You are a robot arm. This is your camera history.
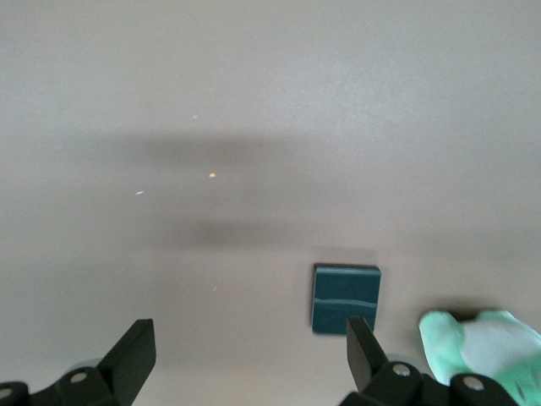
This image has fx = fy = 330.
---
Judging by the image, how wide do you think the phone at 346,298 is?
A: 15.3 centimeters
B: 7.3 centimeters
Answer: B
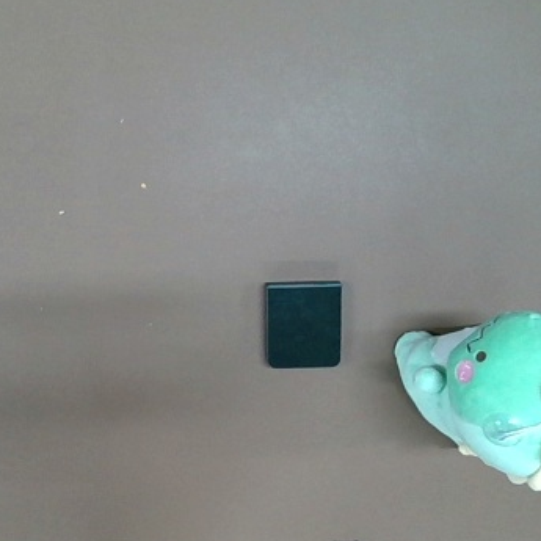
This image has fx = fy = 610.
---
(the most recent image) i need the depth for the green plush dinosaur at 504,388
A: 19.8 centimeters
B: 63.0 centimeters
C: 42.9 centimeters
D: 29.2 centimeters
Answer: C
